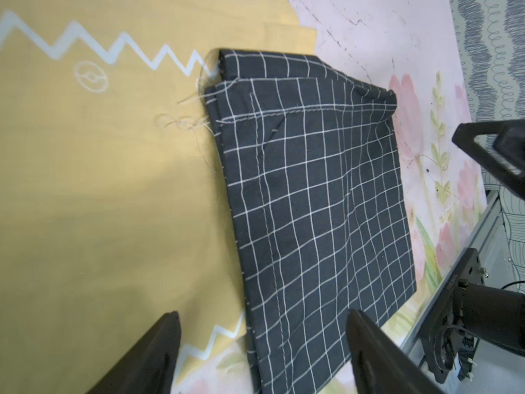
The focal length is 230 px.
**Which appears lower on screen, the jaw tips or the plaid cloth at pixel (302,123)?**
the jaw tips

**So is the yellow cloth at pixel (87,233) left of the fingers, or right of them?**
left

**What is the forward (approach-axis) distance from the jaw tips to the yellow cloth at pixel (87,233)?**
about 20 mm

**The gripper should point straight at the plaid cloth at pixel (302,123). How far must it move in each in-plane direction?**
right: 26 mm; up: 59 mm

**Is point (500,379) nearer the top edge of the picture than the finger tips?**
no

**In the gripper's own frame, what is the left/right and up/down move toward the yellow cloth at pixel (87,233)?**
left: 77 mm; up: 29 mm

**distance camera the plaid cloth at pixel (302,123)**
about 158 mm

